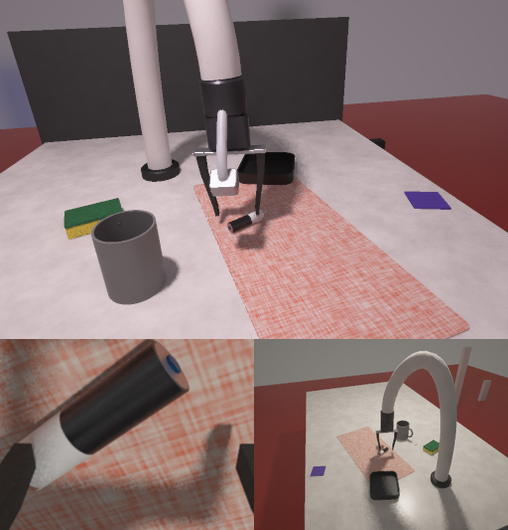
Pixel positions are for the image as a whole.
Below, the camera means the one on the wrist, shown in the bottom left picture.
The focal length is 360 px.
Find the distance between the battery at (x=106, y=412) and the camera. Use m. Its depth is about 0.106 m.
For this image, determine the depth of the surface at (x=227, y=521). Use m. Looks like 0.158 m.
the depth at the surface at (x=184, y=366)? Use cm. Looks like 11.5 cm.
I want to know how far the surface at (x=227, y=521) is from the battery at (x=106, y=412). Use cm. I'd say 8.4 cm.
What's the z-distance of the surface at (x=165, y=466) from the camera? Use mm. That's 141 mm.
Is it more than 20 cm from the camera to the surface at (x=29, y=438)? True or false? False
